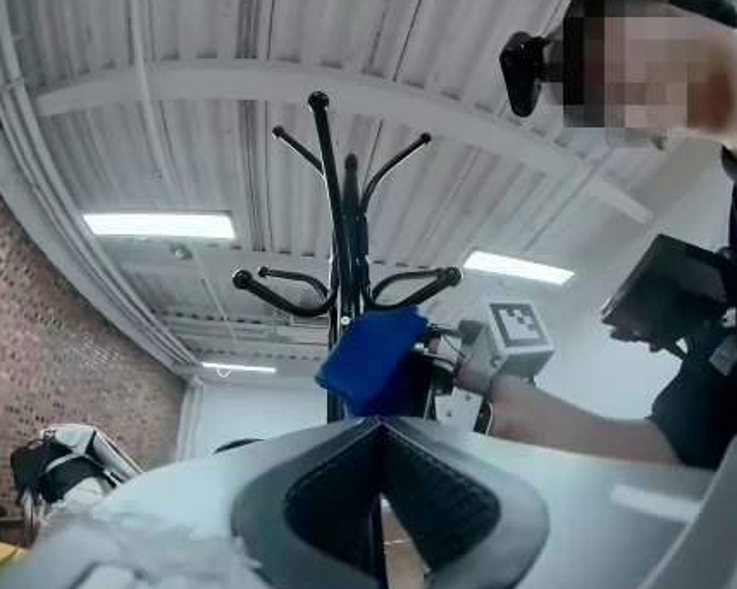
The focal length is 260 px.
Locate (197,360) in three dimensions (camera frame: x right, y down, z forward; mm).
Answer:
(-2991, 1163, 4036)

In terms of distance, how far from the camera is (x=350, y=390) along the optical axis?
0.23m

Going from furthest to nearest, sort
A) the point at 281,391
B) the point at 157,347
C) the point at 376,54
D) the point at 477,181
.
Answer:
the point at 281,391, the point at 157,347, the point at 477,181, the point at 376,54

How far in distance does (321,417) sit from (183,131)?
15.851 feet

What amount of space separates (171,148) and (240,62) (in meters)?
0.90

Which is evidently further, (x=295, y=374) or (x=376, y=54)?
(x=295, y=374)

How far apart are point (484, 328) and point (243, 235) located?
2.53 meters

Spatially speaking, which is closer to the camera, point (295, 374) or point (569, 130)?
point (569, 130)

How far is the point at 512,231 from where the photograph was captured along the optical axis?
2.43 metres

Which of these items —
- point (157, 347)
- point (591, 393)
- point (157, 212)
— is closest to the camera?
point (157, 212)

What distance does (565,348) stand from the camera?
2.79 meters

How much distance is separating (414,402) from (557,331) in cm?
366.6

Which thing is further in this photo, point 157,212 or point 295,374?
point 295,374

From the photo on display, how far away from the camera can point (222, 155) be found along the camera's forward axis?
1634 millimetres

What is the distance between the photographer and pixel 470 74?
1.24 m

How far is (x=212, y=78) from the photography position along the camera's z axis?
1001 mm

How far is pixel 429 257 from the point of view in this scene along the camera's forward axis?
275.7cm

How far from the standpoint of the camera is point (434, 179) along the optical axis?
192.3 cm

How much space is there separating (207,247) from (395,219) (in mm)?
1897

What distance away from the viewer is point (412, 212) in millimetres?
2217

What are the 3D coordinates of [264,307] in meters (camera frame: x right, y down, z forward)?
(-1.410, 0.179, 3.391)

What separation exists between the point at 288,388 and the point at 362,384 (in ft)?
17.20

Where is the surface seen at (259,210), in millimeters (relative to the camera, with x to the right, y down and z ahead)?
(-948, -717, 2095)
